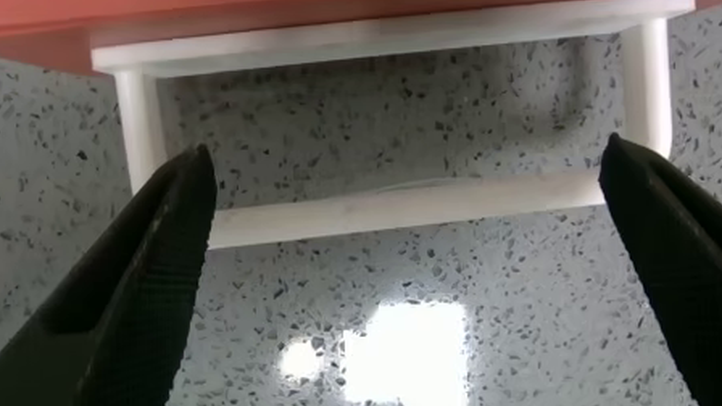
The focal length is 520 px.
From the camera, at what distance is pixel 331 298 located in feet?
0.617

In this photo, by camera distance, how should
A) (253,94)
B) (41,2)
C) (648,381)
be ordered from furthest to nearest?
(648,381) > (253,94) > (41,2)

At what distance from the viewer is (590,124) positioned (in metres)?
0.185

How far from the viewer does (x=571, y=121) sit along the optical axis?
184mm

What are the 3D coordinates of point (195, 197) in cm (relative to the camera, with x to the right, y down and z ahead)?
(-3.4, -0.1, 10.7)

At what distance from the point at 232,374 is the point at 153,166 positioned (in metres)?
0.088

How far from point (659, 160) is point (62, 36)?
0.407ft

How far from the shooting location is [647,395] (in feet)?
0.652

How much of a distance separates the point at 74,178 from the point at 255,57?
0.300ft

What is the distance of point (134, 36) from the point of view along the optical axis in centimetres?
11.2

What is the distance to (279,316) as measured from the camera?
7.40 inches

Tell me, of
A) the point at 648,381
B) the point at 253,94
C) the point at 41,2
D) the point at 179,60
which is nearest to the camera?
the point at 41,2

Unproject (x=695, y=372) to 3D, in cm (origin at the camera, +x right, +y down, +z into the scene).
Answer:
(5.6, 2.8, 8.7)

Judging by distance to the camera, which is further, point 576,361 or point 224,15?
point 576,361

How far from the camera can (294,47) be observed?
121 millimetres

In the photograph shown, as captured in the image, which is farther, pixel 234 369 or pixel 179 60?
pixel 234 369

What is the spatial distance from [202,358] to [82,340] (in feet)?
0.408

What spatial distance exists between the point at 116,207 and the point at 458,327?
128mm

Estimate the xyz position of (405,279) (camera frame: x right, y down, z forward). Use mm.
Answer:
(16, 27, 188)

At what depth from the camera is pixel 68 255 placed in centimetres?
18.2

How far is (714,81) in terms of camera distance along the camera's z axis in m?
0.185

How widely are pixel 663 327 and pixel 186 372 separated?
6.10 inches

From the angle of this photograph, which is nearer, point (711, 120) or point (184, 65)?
point (184, 65)
